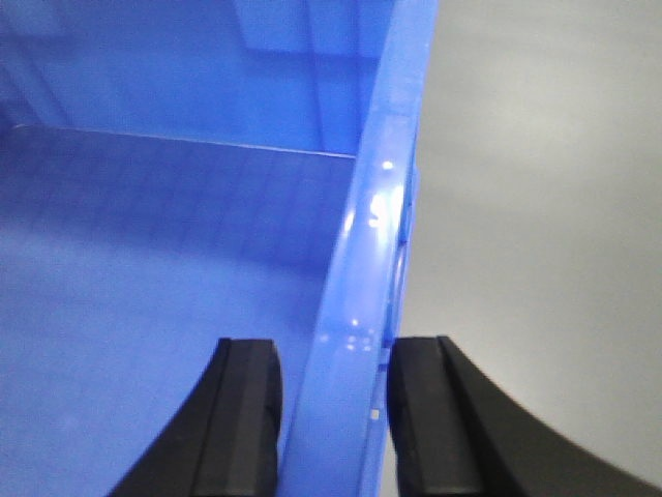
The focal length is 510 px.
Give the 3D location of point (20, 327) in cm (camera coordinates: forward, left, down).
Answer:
(30.5, 18.4, 5.7)

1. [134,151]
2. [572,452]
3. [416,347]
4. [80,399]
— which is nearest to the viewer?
[572,452]

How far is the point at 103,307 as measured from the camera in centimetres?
31.5

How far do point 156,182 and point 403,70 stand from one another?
0.816ft

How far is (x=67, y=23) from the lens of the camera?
317 millimetres

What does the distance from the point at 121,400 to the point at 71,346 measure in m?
0.044

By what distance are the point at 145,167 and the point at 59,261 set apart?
83 millimetres

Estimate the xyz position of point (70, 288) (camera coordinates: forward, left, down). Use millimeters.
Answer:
(318, 161, 35)

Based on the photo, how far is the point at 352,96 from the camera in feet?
0.969

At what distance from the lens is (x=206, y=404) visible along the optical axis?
0.087 metres

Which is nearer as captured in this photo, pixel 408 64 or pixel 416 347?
pixel 416 347

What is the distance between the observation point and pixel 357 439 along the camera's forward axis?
11.2 centimetres

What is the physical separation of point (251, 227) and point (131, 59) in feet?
0.420

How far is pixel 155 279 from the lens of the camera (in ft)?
1.047

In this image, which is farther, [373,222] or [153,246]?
[153,246]

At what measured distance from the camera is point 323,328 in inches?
4.09

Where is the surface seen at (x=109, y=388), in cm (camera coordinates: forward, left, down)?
(26.5, 11.4, 8.1)

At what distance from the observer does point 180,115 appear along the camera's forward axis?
1.143 ft

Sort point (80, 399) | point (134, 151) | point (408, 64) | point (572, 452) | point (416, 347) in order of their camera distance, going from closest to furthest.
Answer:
1. point (572, 452)
2. point (416, 347)
3. point (408, 64)
4. point (80, 399)
5. point (134, 151)

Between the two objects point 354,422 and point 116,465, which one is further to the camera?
point 116,465

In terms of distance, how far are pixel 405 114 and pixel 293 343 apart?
0.210 meters

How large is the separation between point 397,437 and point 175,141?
0.303 m

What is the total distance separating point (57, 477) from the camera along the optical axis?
0.282 meters
